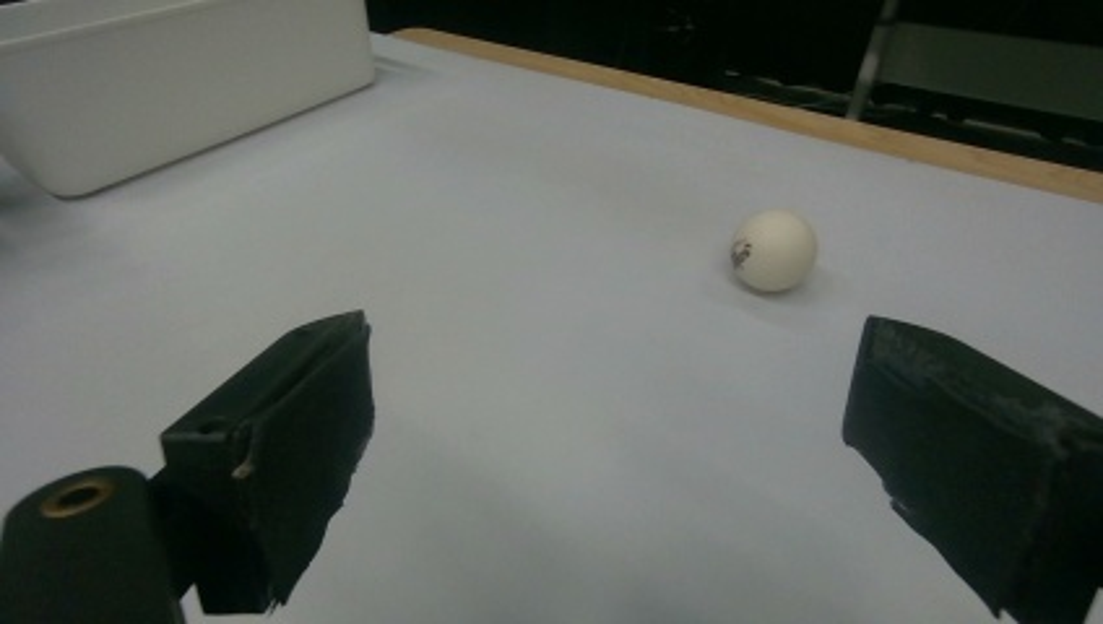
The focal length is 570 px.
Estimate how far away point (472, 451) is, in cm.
22.0
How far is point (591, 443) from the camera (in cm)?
22.2
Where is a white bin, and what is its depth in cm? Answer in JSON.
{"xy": [139, 79], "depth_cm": 35.8}
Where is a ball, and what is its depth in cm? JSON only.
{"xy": [776, 248], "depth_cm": 26.2}
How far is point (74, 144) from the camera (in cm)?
34.5
